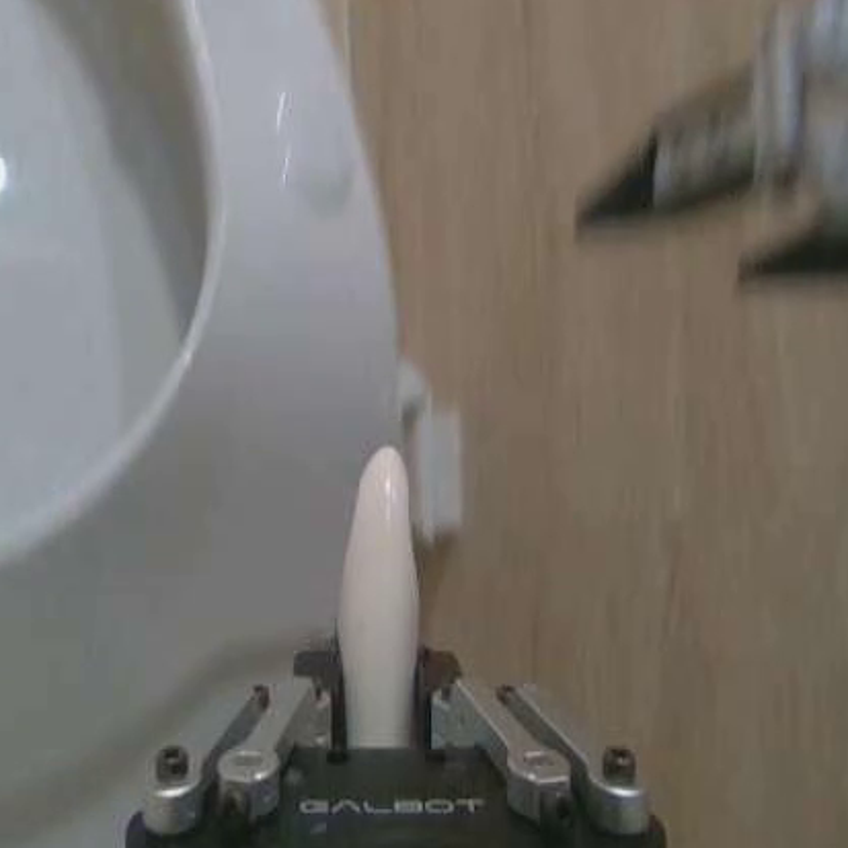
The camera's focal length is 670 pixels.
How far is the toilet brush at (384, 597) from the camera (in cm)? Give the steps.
Actual span ≈ 2.0 cm
Opposite edges: (341, 597), (417, 597)
Span in the image = 417 − 341 = 76 px
Depth = focal length × actual span ÷ span in the image = 670 × 2.0 ÷ 76 = 17.6 cm
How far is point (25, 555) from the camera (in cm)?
20.3
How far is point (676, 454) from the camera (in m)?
0.49
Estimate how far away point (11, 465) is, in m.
0.27
